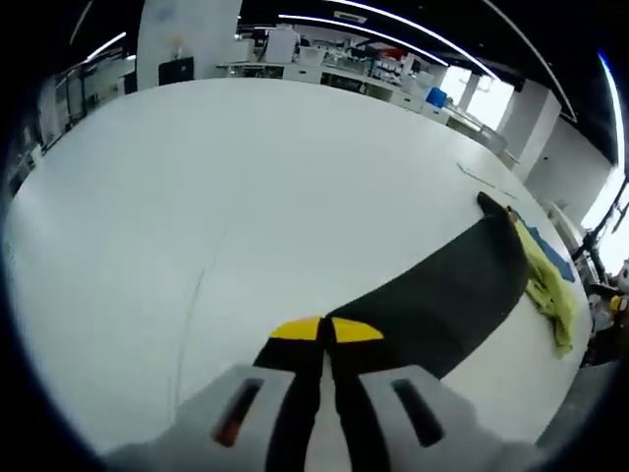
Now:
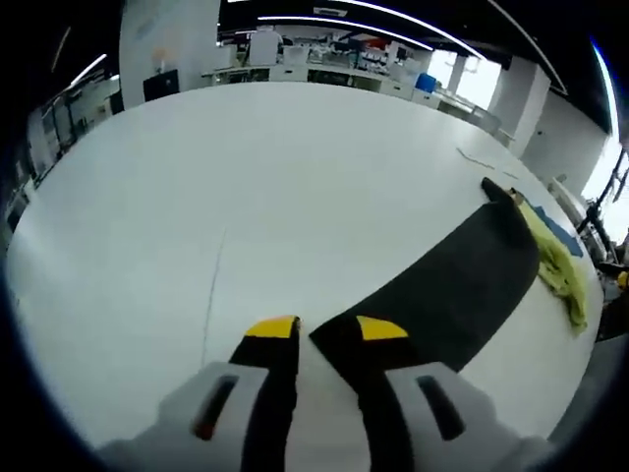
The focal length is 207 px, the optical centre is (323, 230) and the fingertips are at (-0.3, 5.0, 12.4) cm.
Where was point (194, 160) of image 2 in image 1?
[201, 147]
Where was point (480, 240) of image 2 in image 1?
[473, 253]
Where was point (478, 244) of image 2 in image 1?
[471, 257]
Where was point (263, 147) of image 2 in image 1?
[267, 142]
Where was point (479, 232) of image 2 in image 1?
[473, 246]
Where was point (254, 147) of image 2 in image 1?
[257, 141]
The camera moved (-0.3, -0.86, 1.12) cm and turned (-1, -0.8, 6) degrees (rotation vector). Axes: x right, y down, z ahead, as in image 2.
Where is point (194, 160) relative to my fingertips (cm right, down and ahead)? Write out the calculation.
Match in image 1: (201, 147)
Lens distortion: too large to triangulate
Depth by eye ≈ 23.8 cm
Right of the camera ≈ -18.3 cm
Down from the camera ≈ -9.8 cm
From the fingertips = (right, down, depth) − fingertips = (-18.3, -9.8, 23.8) − (-0.3, 5.0, 12.4) = (-18.0, -14.8, 11.4) cm
Between the fingers? no
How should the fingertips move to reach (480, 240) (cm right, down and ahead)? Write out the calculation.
Match in image 1: (473, 253)
Lens distortion: too large to triangulate
Depth by eye ≈ 19.0 cm
Right of the camera ≈ 18.3 cm
Down from the camera ≈ 1.2 cm
From the fingertips = (right, down, depth) − fingertips = (18.3, 1.2, 19.0) − (-0.3, 5.0, 12.4) = (18.6, -3.8, 6.6) cm
Between the fingers? no
